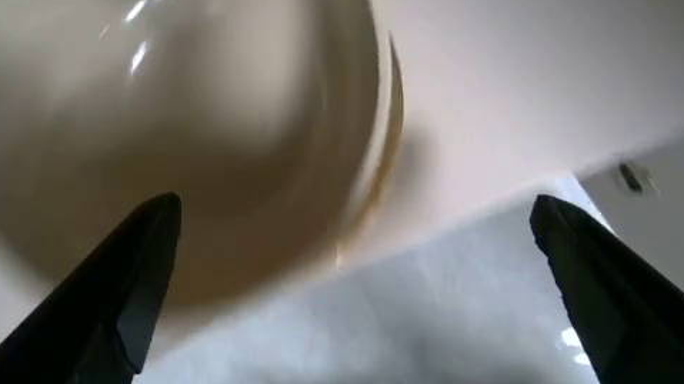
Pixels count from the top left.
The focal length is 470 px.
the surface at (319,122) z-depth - 198 millimetres.
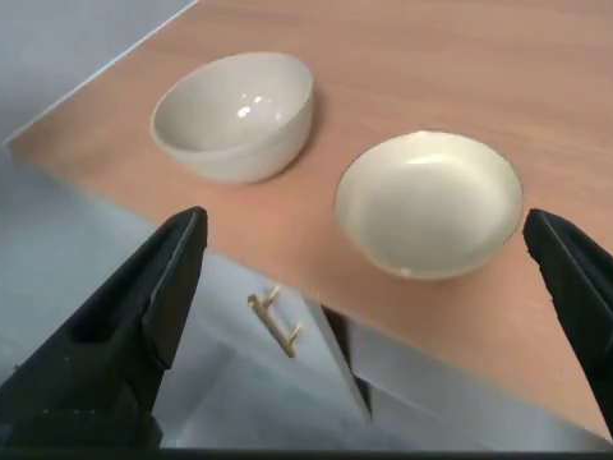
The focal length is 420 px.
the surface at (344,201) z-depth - 328 millimetres.
